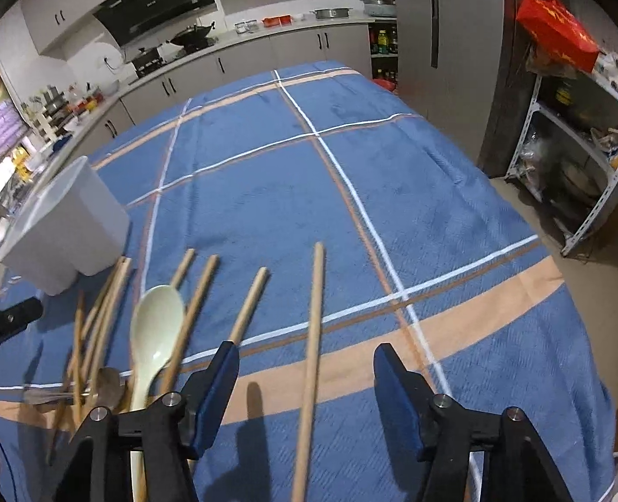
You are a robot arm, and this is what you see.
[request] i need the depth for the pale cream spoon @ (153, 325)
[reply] 15.2 centimetres
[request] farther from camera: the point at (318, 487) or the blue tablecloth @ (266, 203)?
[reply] the blue tablecloth @ (266, 203)
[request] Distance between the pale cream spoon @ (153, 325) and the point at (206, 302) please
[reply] 4.2 centimetres
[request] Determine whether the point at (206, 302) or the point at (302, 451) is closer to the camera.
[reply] the point at (302, 451)
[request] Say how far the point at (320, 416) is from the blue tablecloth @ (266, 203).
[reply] 16.3 centimetres
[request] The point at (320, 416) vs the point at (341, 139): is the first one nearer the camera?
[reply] yes
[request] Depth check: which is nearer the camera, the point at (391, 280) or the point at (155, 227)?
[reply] the point at (391, 280)
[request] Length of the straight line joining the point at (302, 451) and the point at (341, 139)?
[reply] 26.5 centimetres
